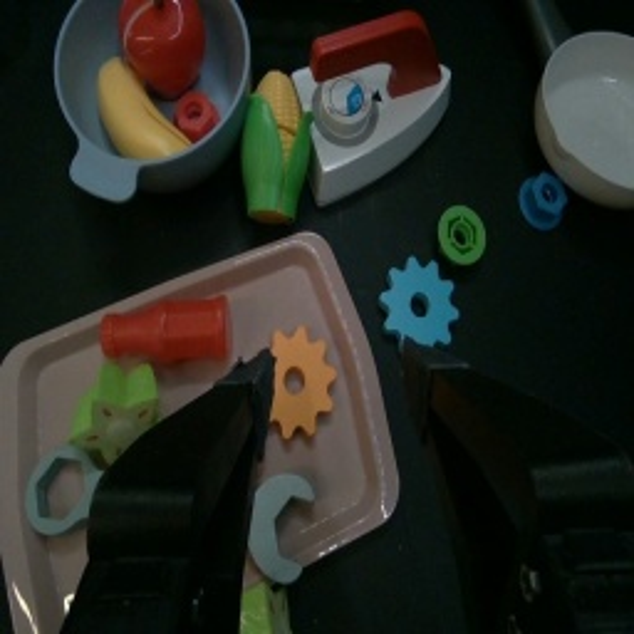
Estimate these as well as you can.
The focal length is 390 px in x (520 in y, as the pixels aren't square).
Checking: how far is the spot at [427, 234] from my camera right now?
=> 31.7 cm.
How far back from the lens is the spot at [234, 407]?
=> 8.8 cm.
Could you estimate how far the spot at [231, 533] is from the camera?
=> 8.8 cm.
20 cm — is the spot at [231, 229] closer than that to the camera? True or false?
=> False.
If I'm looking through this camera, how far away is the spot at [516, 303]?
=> 30.6 cm.
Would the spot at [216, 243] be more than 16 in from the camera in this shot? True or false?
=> False.
